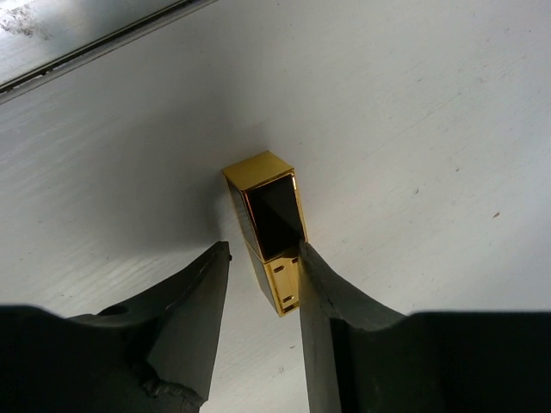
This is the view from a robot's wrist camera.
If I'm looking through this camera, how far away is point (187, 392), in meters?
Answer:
Depth: 0.083 meters.
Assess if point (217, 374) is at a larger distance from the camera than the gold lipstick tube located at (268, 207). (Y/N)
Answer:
Y
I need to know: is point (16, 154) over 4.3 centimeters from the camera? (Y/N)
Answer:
Y
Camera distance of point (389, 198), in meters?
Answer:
The depth is 0.194 meters.
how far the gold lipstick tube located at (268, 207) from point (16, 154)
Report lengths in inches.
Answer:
Just about 3.3 inches.
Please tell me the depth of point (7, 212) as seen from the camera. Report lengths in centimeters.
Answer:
The camera is 11.2 centimeters from point (7, 212).
